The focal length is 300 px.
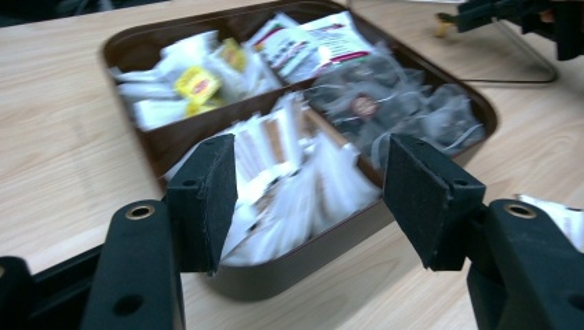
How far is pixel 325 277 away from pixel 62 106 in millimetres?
290

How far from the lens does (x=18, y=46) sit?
34.4 centimetres

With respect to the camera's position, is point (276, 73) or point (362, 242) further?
point (276, 73)

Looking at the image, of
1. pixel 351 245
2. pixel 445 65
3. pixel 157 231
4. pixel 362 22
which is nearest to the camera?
pixel 157 231

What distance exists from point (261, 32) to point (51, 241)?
26.9cm

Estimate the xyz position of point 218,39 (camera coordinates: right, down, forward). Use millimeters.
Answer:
(-77, -132, 311)

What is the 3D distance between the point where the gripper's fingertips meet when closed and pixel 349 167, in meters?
0.087

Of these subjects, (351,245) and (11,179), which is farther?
(11,179)

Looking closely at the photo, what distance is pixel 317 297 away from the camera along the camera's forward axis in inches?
7.62

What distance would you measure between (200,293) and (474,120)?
0.807ft

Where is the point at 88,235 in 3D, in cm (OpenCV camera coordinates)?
(-14.2, 4.9, 20.6)

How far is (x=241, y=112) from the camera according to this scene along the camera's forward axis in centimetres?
23.5

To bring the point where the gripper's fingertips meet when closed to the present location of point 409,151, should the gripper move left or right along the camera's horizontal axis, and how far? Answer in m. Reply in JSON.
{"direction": "right", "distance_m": 0.027}

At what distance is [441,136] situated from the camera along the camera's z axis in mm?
227

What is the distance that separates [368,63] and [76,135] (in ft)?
0.890

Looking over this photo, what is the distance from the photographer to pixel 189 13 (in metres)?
0.431

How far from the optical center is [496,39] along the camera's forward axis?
0.459 m

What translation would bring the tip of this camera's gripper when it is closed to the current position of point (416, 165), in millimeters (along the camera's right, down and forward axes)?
(27, -2, -23)

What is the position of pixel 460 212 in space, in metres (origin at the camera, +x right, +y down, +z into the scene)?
(0.042, 0.012, 0.074)

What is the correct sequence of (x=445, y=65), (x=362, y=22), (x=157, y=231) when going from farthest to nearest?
(x=445, y=65) > (x=362, y=22) > (x=157, y=231)

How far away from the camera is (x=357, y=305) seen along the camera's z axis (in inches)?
7.57

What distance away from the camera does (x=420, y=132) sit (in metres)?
0.226

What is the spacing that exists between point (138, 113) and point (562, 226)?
343 mm

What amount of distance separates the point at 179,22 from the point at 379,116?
21.0 centimetres

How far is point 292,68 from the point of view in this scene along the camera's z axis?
0.942 feet

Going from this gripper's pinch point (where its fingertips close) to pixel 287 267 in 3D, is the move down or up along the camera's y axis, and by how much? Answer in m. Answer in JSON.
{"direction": "down", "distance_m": 0.051}

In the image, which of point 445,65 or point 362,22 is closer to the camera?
point 362,22
